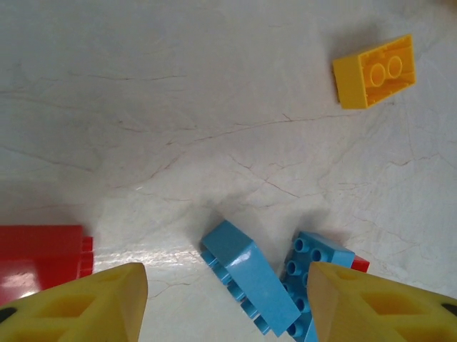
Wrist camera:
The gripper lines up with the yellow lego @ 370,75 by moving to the right.
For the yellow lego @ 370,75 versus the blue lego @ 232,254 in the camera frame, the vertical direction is up.
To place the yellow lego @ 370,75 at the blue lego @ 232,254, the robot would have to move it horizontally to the left in the image.
